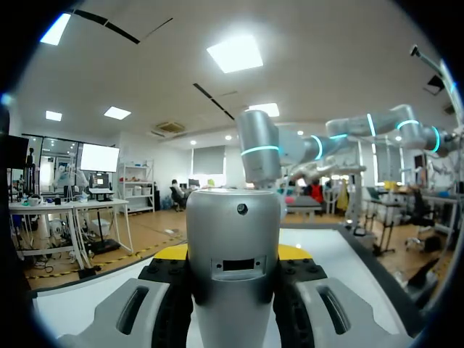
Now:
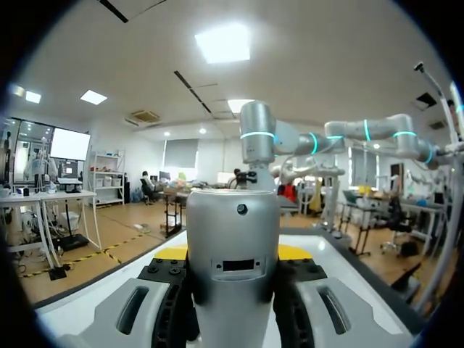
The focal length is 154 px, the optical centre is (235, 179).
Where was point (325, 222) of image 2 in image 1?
[350, 220]
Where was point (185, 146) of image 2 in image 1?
[212, 153]
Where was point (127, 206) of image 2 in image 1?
[158, 213]
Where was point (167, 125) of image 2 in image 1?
[192, 135]
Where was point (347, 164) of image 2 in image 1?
[372, 160]
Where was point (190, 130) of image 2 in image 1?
[215, 137]
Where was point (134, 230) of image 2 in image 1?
[165, 234]
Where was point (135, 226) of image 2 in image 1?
[166, 231]
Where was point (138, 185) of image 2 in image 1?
[168, 193]
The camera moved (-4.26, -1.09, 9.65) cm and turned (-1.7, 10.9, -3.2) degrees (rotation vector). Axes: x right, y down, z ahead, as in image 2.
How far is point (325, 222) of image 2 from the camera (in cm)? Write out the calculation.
Match in image 1: (350, 220)
Lens distortion: too large to triangulate
Estimated depth ≈ 209.9 cm
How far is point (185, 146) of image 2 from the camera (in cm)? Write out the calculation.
Match in image 1: (212, 153)
Lens distortion: small
Corrected for the turn = (212, 153) rotated by (1.7, -10.9, 3.2) degrees = (182, 145)
Shift in x = 182 - 185 = -3 px, too small to triangulate
Estimated depth ≈ 510.5 cm
